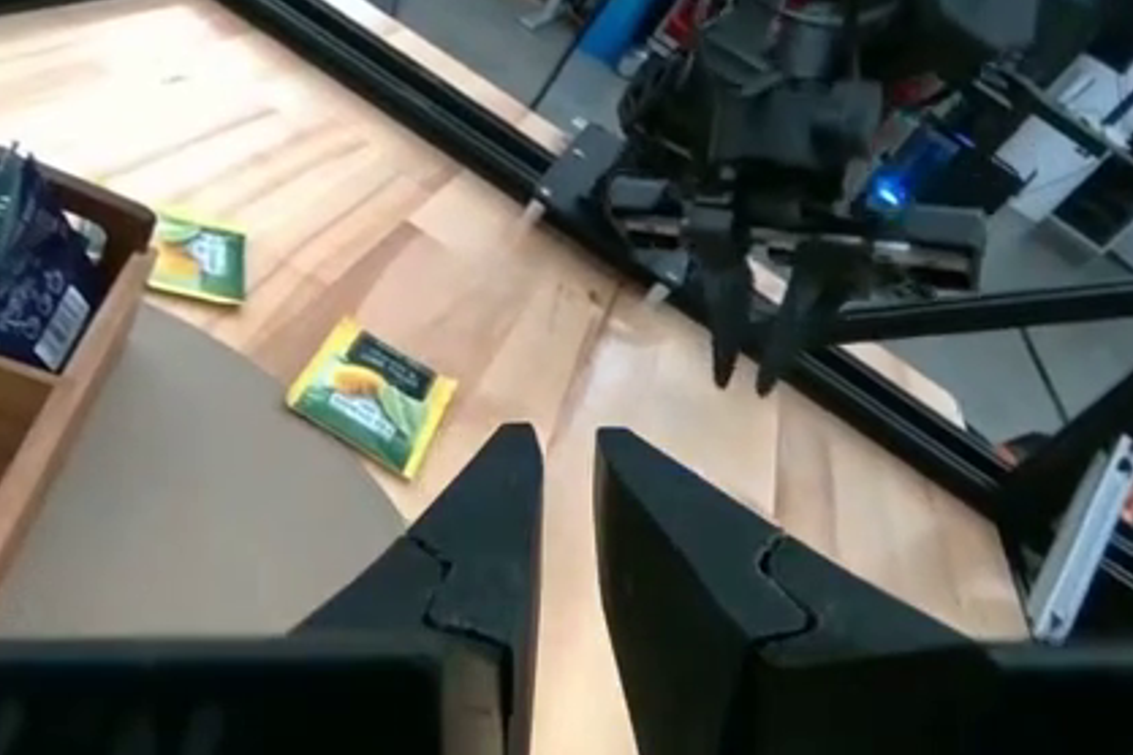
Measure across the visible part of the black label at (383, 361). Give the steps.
True size ≈ 4.2 cm
Opposite edges: (354, 345), (430, 387)
Size in the image = √((430 − 354)² + (387 − 345)²) = 87 px
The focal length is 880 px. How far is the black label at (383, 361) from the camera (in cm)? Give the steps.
Distance = focal length × true size / size in the image = 880 × 4.2 / 87 = 42.5 cm
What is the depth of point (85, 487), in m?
0.302
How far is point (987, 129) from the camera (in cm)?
363.4
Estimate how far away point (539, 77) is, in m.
3.523
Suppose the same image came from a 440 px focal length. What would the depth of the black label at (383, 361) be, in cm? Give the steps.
Distance = focal length × true size / size in the image = 440 × 4.2 / 87 = 21.2 cm
